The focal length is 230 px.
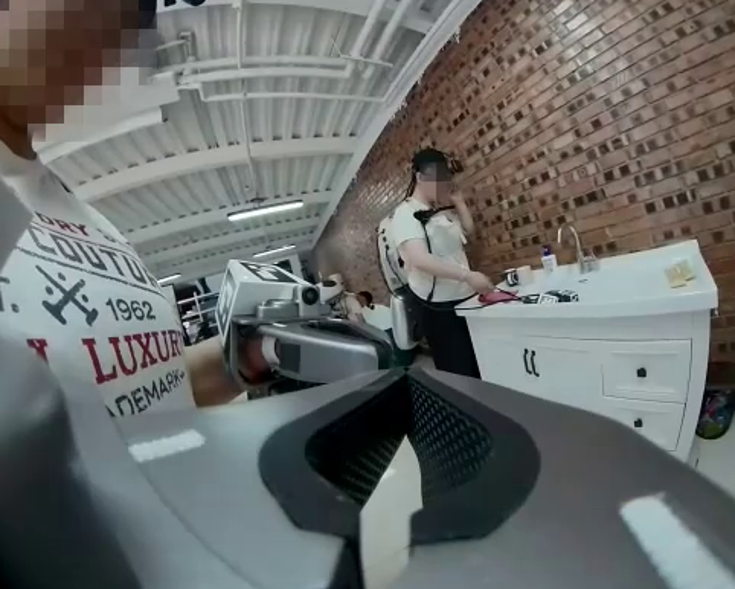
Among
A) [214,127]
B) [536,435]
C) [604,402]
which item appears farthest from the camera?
[214,127]

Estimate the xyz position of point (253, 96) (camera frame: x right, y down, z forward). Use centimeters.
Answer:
(-92.5, -139.5, 129.8)

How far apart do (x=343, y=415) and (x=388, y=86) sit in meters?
2.969

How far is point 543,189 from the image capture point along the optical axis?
0.904 m

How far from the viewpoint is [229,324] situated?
0.198 m

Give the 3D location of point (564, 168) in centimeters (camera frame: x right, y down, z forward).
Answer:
(94.8, -59.4, 75.3)

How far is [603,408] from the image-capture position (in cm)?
54.4

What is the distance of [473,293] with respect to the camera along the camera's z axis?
1.118 m

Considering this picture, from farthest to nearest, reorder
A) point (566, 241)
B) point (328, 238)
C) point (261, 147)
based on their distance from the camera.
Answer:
point (328, 238) → point (261, 147) → point (566, 241)

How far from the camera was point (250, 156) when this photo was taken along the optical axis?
248.3cm

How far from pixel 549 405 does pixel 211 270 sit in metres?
5.750

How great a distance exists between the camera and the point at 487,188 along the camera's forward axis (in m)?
1.246

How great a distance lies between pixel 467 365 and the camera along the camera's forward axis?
1157 millimetres

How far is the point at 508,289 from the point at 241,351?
1.339 metres

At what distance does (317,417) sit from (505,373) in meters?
1.185

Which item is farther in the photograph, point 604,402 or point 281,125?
point 281,125

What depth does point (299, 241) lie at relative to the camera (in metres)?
5.097

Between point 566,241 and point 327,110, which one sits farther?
point 327,110

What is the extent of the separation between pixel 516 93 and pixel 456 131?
530 millimetres

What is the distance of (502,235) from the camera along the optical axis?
1.266 meters

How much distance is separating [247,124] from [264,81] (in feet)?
2.237

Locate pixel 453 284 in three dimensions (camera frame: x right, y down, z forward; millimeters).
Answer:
(427, -43, 1096)

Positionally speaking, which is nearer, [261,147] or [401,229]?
[401,229]
